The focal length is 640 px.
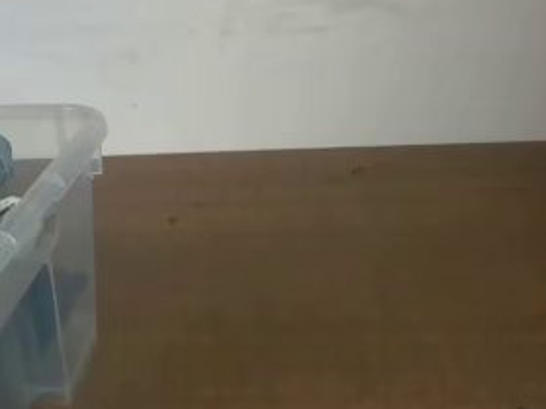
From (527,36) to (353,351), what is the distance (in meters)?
0.368

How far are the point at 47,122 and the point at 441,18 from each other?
0.387 metres

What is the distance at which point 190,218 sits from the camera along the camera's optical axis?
0.505 metres

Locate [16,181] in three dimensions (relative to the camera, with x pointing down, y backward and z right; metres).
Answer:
(-0.012, -0.308, -0.130)

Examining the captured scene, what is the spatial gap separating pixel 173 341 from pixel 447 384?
0.495 feet

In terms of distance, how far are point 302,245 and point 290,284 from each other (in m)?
0.050

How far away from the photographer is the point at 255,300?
16.21 inches

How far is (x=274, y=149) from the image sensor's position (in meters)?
0.628

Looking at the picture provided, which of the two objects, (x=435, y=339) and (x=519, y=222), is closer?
(x=435, y=339)

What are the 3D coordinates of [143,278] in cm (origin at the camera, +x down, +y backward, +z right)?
(5.1, -42.9, -8.9)

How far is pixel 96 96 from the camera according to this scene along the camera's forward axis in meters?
0.595

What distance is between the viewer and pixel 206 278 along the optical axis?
432 millimetres

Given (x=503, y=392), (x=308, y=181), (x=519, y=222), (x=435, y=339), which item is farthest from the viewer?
(x=308, y=181)

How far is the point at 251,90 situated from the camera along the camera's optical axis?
1.991 feet

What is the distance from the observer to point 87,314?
0.361 m

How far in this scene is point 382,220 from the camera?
1.667 ft

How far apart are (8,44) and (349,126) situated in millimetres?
330

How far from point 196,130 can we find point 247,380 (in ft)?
1.066

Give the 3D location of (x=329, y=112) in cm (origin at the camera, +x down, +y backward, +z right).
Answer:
(-8.6, -62.2, 5.0)

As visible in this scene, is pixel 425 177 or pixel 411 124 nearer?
pixel 425 177

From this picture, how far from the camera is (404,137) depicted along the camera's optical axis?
0.640 metres

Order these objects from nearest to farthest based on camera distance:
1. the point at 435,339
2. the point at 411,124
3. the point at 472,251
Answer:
the point at 435,339
the point at 472,251
the point at 411,124

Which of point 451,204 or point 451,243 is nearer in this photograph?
point 451,243
